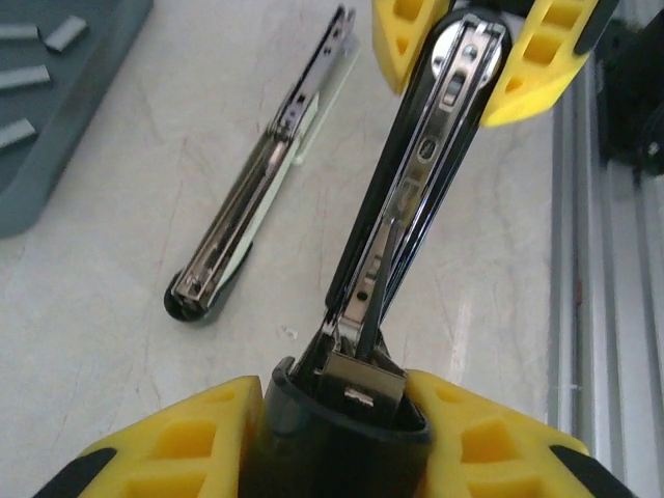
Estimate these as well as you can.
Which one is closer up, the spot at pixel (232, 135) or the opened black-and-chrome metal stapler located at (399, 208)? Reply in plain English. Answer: Pretty sure it's the opened black-and-chrome metal stapler located at (399, 208).
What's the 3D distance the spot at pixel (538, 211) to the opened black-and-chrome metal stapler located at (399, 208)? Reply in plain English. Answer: 20.6 centimeters or so.
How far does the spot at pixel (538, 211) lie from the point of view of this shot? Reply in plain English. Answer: Approximately 31.4 centimeters.
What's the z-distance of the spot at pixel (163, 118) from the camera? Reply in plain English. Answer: It's 30.0 centimeters away.
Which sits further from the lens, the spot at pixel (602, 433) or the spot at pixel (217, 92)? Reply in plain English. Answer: The spot at pixel (217, 92), I'd say.
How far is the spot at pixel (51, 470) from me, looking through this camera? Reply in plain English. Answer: Somewhere near 19.9 centimeters.
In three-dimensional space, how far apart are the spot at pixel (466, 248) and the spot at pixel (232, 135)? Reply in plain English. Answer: 19.0 centimeters
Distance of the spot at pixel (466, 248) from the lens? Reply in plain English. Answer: Close to 29.0 centimeters.
